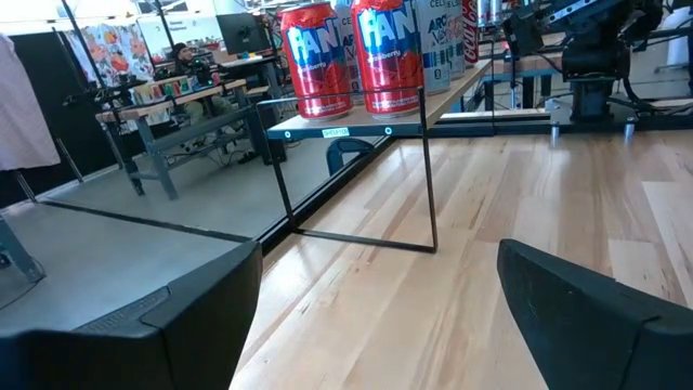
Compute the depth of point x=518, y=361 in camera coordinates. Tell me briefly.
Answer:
Its depth is about 0.8 feet.
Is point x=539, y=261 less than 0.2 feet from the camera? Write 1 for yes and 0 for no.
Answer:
0
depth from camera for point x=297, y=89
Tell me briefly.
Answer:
1.3 feet from the camera.
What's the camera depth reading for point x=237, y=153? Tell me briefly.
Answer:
It's roughly 13.7 feet from the lens.
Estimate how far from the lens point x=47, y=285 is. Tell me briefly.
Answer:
Close to 7.3 feet.
